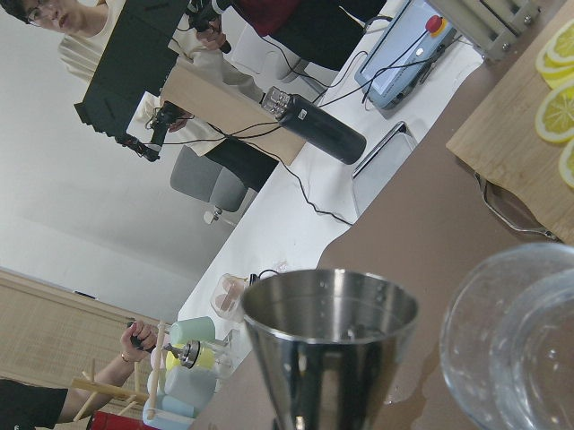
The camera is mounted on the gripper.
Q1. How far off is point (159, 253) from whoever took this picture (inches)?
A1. 107.4 in

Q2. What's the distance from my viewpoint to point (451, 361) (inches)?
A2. 5.8 in

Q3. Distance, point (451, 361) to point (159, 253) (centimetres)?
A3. 274.0 cm

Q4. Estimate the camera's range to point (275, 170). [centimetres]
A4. 127.2 cm

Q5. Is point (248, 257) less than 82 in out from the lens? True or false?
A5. true

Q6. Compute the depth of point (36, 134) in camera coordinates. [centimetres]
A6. 227.1 cm

